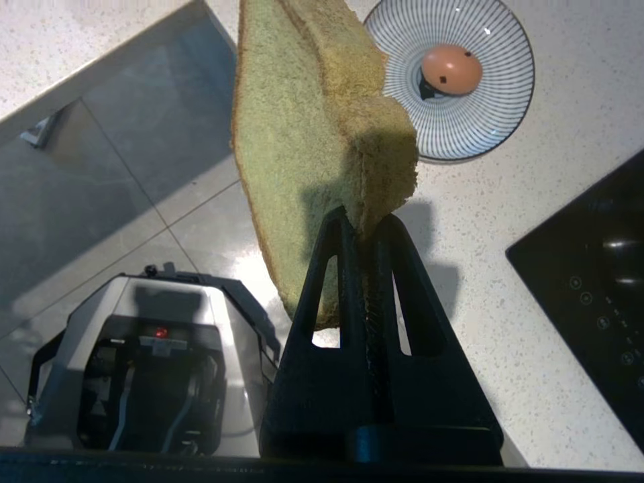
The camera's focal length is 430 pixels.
the spot at pixel (231,417) observed depth = 39.7 in.
the spot at pixel (137,180) observed depth = 48.6 in.
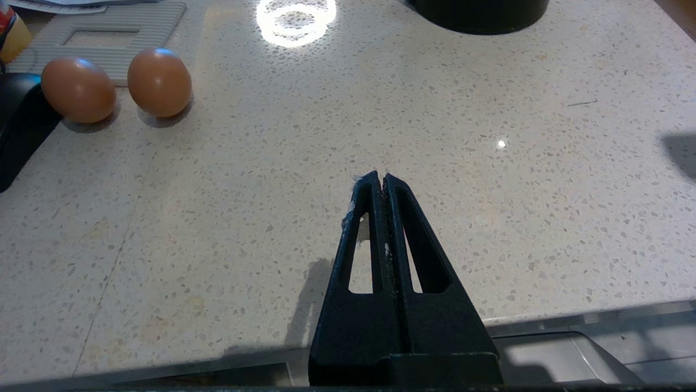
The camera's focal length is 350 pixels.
the spot at pixel (134,145) observed depth = 10.5 in.
the spot at pixel (558,162) observed depth = 9.7 in.
